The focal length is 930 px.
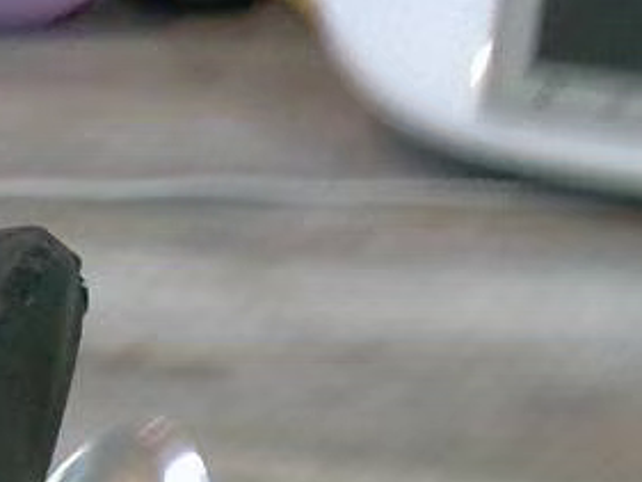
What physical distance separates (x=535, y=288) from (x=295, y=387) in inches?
3.80

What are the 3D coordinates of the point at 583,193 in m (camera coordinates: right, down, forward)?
(0.102, -0.019, 0.360)

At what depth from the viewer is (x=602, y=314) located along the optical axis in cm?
28.9

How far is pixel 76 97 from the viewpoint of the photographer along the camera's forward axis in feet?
1.338

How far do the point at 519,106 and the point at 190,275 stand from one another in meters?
0.139

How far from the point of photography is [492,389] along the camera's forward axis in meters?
0.251

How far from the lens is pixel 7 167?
340 mm

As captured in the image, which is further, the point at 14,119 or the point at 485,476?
the point at 14,119

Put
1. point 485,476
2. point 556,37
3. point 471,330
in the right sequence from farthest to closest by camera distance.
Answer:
point 556,37 → point 471,330 → point 485,476

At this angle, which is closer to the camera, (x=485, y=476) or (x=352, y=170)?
(x=485, y=476)

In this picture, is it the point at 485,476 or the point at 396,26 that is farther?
the point at 396,26

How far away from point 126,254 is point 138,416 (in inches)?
3.14

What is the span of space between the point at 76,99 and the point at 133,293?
0.160 metres

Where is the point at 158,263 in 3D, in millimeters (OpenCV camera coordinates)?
(-52, 7, 292)

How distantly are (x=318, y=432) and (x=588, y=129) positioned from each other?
0.553 feet

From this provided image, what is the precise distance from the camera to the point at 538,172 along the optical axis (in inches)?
13.51

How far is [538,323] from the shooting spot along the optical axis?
0.926ft

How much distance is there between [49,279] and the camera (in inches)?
3.35

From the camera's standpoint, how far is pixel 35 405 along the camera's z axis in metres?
0.084

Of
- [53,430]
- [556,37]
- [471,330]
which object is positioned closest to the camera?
[53,430]

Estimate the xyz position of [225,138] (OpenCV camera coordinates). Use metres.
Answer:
(-0.040, -0.043, 0.382)

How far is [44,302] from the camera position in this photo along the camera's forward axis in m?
0.083

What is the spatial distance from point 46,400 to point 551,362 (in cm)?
20.1
